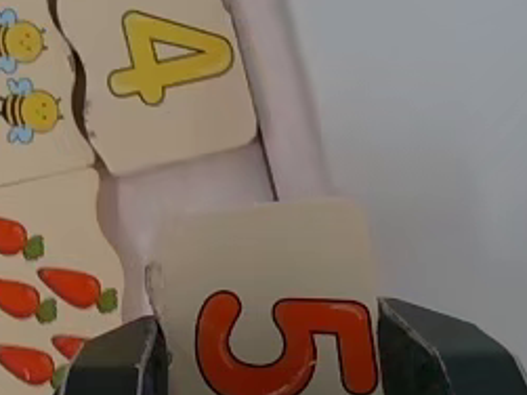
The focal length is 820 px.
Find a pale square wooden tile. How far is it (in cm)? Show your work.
Pixel: (269, 345)
Edges: (171, 359), (376, 340)
Apparent size = sqrt((376 - 171)^2 + (359 - 340)^2) = 206 px
Real size ≈ 2.4 cm
Distance = focal length * real size / apparent size = 820 * 2.4 / 206 = 9.6 cm
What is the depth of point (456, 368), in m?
0.08
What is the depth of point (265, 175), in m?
0.14
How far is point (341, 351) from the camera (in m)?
0.09
